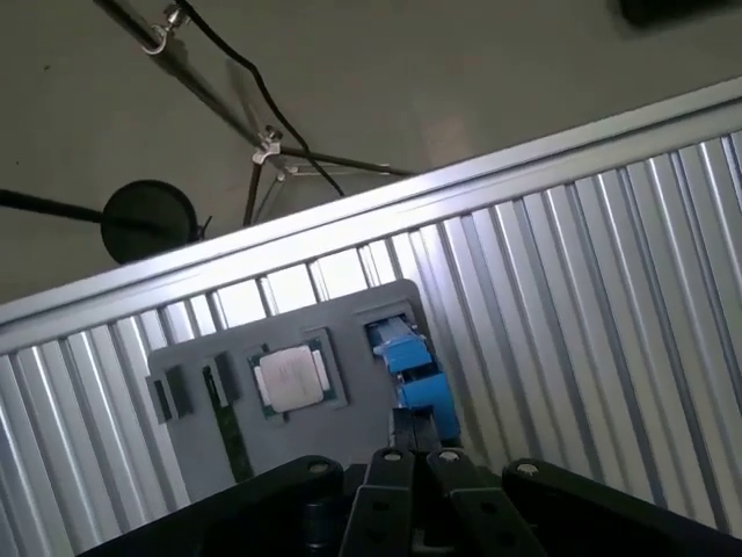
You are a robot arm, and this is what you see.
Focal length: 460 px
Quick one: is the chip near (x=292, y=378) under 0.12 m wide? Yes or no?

Yes

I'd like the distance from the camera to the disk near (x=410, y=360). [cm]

19.3 cm

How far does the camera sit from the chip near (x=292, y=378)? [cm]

32.5 cm

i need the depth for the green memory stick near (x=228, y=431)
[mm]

328 mm

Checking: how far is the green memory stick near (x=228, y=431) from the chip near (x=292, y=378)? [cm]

6.0 cm

